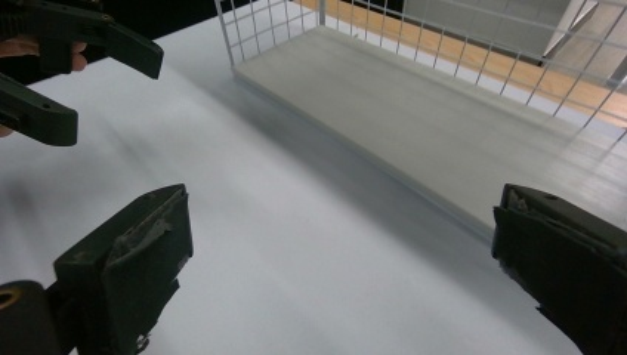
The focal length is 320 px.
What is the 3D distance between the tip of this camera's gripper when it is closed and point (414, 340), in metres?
0.133

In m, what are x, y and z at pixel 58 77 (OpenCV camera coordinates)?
(-0.329, -0.128, 0.412)

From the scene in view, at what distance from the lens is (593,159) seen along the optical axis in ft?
0.856

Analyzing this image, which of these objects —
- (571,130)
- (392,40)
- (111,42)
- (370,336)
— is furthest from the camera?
(392,40)

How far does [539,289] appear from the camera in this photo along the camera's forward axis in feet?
0.248

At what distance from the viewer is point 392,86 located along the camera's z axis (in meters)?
0.340

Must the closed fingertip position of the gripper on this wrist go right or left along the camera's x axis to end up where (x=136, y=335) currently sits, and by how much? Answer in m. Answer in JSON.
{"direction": "left", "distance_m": 0.045}

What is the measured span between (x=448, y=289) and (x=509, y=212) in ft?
0.495

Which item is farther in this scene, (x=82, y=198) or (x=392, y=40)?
(x=392, y=40)

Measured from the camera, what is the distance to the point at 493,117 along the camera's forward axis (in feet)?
0.985

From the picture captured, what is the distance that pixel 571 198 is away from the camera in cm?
23.6

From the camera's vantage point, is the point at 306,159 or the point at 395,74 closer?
the point at 306,159

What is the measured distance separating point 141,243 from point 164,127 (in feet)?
0.986

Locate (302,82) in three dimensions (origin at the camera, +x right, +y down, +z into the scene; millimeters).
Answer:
(-12, -105, 354)

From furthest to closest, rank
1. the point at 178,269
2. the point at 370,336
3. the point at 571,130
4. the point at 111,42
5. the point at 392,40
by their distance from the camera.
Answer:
1. the point at 392,40
2. the point at 571,130
3. the point at 111,42
4. the point at 370,336
5. the point at 178,269

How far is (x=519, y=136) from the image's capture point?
282 mm

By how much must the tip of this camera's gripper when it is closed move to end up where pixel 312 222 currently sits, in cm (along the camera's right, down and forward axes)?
(-0.9, 2.9, 13.9)

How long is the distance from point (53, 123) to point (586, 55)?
2.085 metres

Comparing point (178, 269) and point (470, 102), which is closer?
point (178, 269)

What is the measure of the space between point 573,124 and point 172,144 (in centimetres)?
37.6

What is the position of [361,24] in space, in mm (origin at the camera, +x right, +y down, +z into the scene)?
(73, -230, 482)

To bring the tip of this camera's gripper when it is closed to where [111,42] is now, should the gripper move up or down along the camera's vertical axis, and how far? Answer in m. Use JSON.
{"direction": "up", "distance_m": 0.104}

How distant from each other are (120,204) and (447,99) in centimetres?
31.8

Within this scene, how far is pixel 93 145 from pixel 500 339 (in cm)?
38.0

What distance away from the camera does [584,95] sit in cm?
35.9

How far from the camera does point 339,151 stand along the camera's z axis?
30.2 centimetres

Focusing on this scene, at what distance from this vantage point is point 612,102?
0.343 meters
